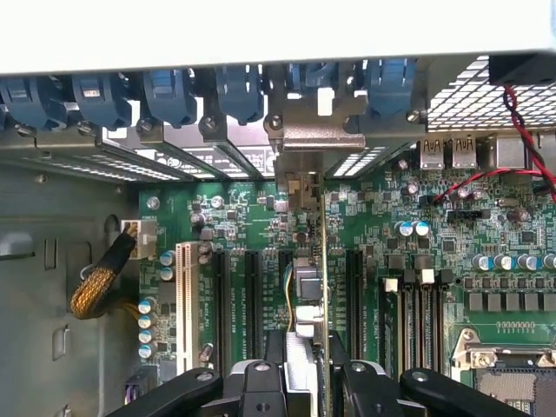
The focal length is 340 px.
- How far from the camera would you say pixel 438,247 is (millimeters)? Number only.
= 206
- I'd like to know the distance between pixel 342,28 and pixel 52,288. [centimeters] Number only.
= 16.3
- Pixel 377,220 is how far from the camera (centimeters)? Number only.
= 20.9
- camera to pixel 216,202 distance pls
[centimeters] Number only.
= 21.3
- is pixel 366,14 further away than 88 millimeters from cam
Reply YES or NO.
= NO
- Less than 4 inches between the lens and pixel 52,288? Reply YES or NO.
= NO
